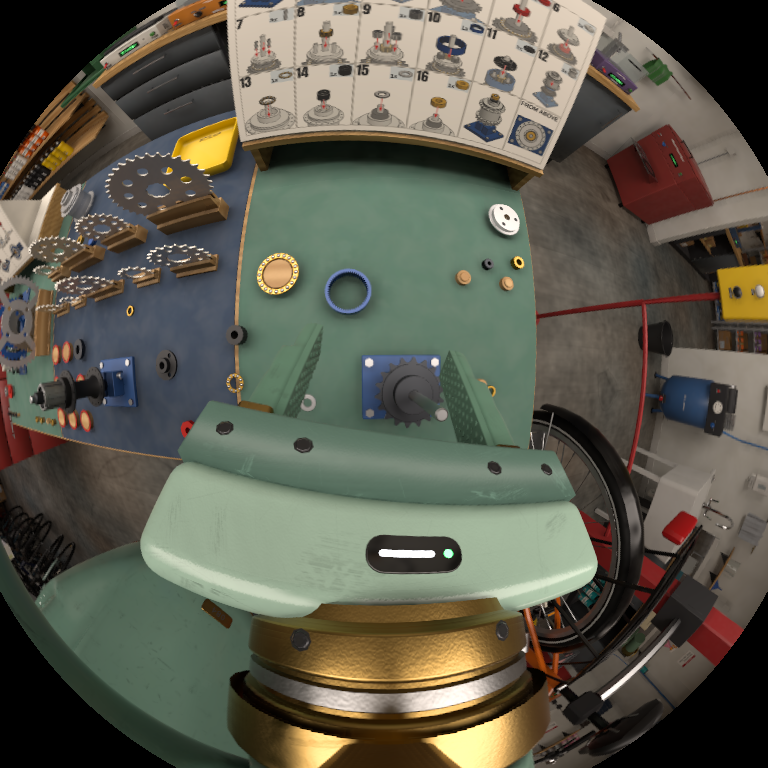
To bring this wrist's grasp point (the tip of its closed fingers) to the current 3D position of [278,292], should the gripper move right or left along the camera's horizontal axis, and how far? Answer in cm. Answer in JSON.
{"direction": "left", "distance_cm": 12.9}

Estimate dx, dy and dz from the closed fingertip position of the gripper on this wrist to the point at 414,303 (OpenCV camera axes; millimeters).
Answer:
(39, -84, 172)

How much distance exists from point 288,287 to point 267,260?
1.90 inches

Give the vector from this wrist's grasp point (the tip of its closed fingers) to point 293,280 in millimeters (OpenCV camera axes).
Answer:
(-110, -107, 138)

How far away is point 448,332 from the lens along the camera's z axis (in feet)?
1.094

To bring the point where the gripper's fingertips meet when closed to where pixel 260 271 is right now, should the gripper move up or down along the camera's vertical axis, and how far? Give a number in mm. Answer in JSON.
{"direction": "up", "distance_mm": 121}

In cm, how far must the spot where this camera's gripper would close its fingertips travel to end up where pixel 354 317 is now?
18.1

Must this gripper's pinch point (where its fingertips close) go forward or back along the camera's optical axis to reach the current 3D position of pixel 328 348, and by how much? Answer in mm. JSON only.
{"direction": "forward", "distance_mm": 166}

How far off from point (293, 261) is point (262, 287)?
5.0 centimetres

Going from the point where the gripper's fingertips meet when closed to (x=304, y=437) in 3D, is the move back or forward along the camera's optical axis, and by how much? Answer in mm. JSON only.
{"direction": "back", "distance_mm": 91}

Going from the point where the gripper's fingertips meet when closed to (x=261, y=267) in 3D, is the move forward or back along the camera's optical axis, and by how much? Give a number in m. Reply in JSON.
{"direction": "forward", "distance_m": 0.130}

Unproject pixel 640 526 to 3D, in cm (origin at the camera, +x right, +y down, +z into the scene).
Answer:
(42.3, 23.5, 23.7)

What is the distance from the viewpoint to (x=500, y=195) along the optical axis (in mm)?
317

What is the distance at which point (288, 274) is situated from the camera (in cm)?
28.9

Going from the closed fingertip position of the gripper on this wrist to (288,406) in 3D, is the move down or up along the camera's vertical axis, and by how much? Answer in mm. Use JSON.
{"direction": "down", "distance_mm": 27}

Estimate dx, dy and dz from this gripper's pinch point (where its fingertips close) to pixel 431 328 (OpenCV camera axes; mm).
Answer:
(61, -53, 179)

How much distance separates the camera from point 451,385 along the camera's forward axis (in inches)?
5.44

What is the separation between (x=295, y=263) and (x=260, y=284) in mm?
51

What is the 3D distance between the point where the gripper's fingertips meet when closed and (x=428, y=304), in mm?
202

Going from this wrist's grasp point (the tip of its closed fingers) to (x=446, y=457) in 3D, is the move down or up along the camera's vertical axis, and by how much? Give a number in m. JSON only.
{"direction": "down", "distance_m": 0.038}
